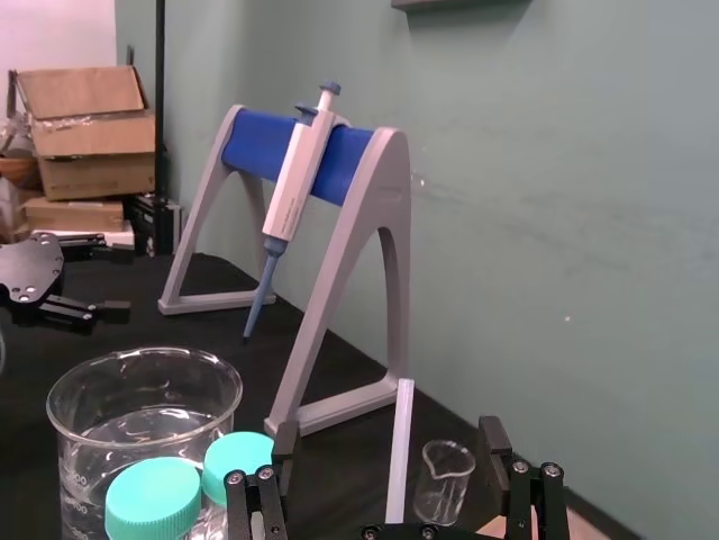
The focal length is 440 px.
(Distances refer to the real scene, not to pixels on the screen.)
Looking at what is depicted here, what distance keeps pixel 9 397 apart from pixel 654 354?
70.2 cm

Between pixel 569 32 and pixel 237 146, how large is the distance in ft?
1.531

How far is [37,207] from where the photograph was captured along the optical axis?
5.048 feet

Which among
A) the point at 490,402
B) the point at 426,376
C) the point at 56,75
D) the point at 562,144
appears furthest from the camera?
the point at 56,75

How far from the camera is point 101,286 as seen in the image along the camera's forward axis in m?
0.627

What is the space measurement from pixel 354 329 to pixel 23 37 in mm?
2212

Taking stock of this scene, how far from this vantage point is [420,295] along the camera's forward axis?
83.8cm

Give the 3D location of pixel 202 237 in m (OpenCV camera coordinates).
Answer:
(-0.605, -0.147, 1.658)

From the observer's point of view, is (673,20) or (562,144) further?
(562,144)

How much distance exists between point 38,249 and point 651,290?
65.5 centimetres

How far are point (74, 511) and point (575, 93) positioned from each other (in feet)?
2.218

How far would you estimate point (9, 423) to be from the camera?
361 millimetres

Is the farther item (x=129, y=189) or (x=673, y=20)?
(x=129, y=189)

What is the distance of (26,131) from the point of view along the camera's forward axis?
1.630 metres

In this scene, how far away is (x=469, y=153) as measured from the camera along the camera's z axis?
728 millimetres

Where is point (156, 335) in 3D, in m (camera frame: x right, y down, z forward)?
(-0.248, 0.070, 0.527)

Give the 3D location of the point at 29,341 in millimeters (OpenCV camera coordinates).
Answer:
(-364, 70, 477)

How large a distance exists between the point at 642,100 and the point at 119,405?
631 mm

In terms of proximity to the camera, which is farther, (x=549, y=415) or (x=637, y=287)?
(x=549, y=415)

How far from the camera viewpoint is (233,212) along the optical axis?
144.7 cm

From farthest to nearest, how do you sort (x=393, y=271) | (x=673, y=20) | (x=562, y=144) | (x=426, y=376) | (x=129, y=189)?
1. (x=129, y=189)
2. (x=426, y=376)
3. (x=562, y=144)
4. (x=673, y=20)
5. (x=393, y=271)

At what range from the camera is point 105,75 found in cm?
156.0

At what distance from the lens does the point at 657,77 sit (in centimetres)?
52.3
